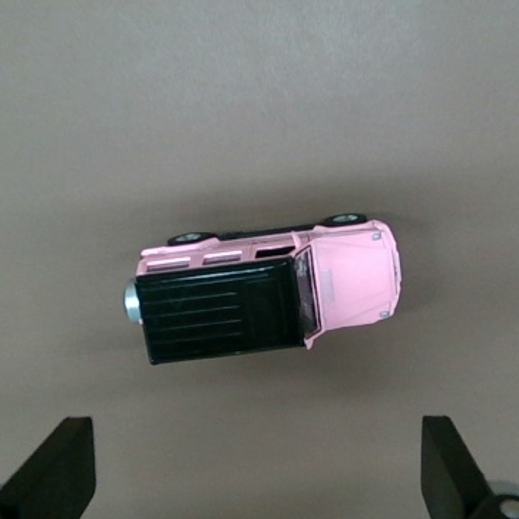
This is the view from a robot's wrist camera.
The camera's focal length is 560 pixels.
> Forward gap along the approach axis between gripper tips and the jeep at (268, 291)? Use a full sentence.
Only counting the approach direction, the jeep at (268, 291) is forward of the fingertip plane by 88 mm.
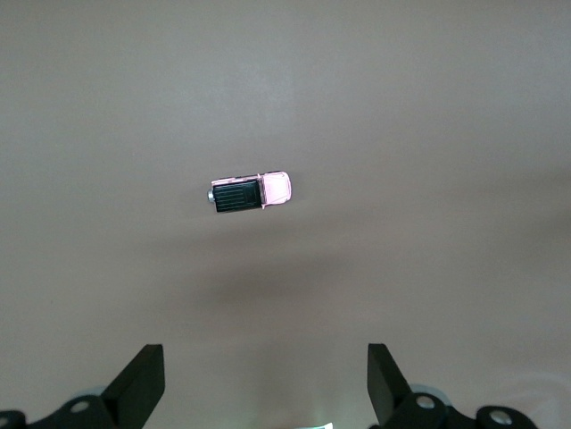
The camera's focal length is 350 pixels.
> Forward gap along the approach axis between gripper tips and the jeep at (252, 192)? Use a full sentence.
Only counting the approach direction, the jeep at (252, 192) is forward of the fingertip plane by 385 mm.
